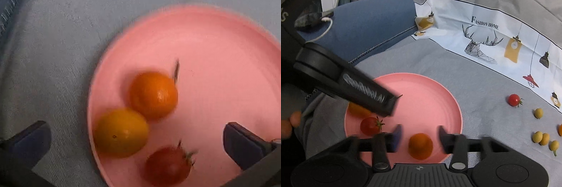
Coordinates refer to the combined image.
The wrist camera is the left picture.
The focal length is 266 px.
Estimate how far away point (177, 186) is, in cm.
18.9
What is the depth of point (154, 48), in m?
0.234
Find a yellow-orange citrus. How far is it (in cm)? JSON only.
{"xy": [122, 133], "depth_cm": 17.4}
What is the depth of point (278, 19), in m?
0.286
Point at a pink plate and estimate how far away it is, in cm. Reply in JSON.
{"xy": [246, 50], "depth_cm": 24.4}
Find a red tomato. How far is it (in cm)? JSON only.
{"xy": [168, 166], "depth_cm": 17.6}
